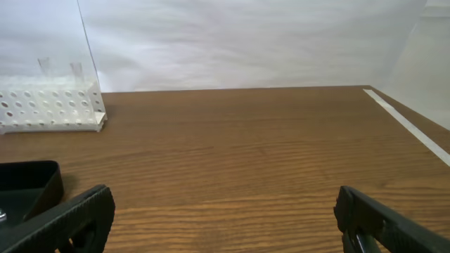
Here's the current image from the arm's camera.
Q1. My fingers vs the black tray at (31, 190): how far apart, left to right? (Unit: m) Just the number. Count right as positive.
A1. -0.274

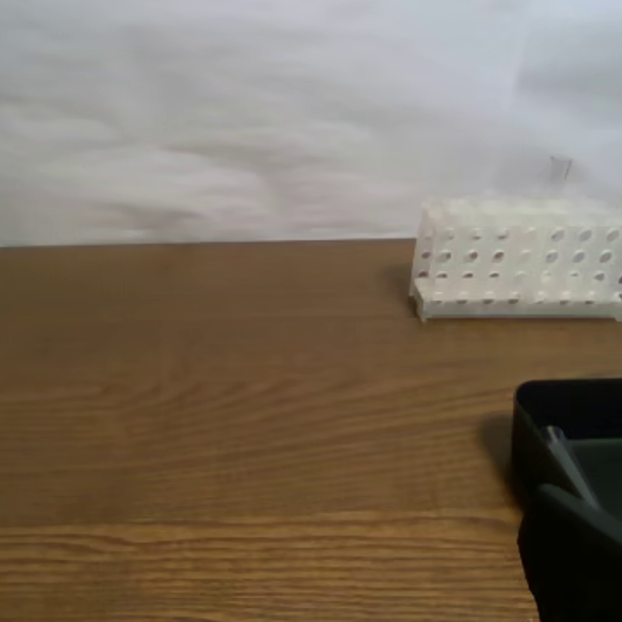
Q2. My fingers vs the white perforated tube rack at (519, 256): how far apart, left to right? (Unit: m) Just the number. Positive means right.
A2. 0.216

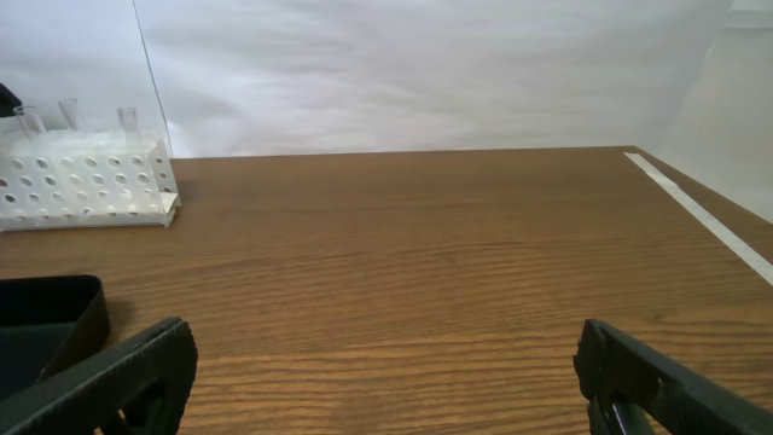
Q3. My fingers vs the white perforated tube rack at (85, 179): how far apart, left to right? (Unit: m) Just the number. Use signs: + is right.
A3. -0.334

